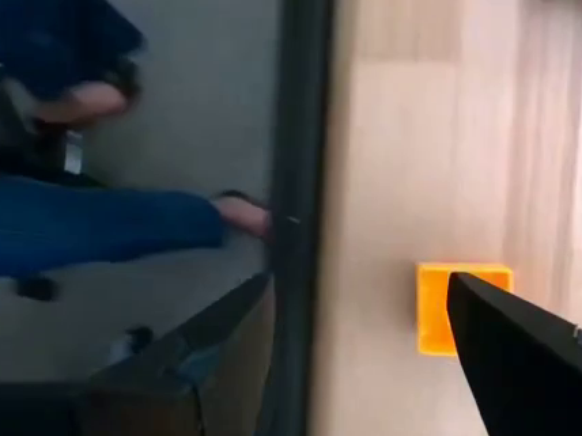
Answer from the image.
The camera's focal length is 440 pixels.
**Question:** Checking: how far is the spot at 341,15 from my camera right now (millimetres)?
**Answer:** 191

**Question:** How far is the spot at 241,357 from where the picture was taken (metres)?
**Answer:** 0.074

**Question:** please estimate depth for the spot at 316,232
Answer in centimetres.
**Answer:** 19.6

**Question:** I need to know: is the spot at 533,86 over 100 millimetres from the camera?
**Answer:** yes

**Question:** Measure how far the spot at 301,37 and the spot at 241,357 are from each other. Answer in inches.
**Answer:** 6.1

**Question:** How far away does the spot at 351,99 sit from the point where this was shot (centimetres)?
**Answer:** 19.0

